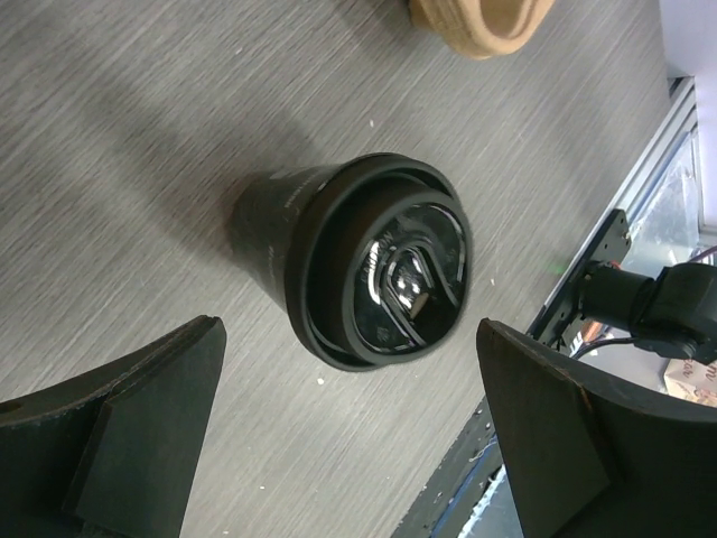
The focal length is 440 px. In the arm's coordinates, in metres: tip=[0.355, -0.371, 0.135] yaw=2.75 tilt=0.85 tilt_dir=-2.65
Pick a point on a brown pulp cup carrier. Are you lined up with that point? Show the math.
Brown pulp cup carrier: at (482, 28)
Spot straight below the gripper: (338, 319)
Offset right in the picture ≈ 0.118 m
Offset up in the picture ≈ 0.119 m
Picture right, in the arm's axes = (cos(yaw), sin(yaw)) = (cos(2.75), sin(2.75)) = (-0.924, 0.382)
Picture up, in the arm's axes = (-sin(yaw), cos(yaw)) = (-0.382, -0.924)
Move = offset right × picture right + offset up × picture up = 0.118 × (-0.924, 0.382) + 0.119 × (-0.382, -0.924) = (-0.154, -0.065) m
Target = tip + move = (0.355, -0.371) + (-0.154, -0.065) = (0.201, -0.436) m
Distance to move = √((-0.154)² + (-0.065)²) = 0.167 m
Lined up (within 0.02 m)? 0.167 ≥ 0.02, so no
